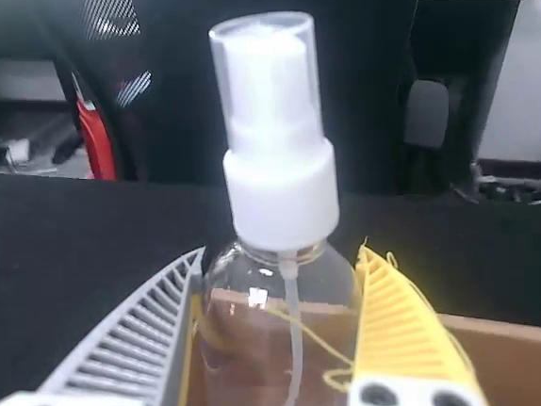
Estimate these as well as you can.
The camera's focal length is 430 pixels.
1. is the camera less than 5.2 inches away from the capped bottle at (265, 329)
Answer yes or no.
Yes
2. What is the depth value of the surface at (170, 343)? Reply in plain English.
Depth: 3.5 inches.
3. Estimate how far from the lens the surface at (120, 380) is. Reply in plain English.
It's about 3.1 inches away.
4. Taking the surface at (526, 386) as the reference, how far behind it is the surface at (81, 73) in depth? Reply in plain English.
About 14.7 inches further away.
